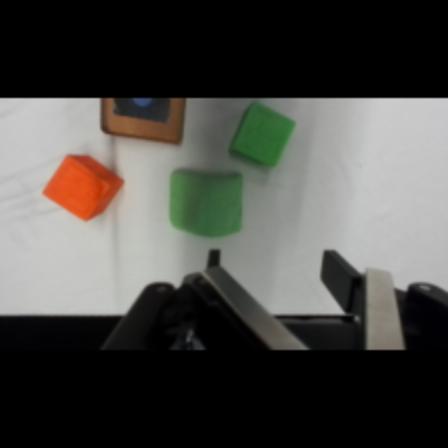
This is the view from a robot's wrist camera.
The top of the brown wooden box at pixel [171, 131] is 3.9 centimetres above the table.
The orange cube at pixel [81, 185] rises 4.9 centimetres from the table.
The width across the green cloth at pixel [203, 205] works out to 9.3 centimetres.
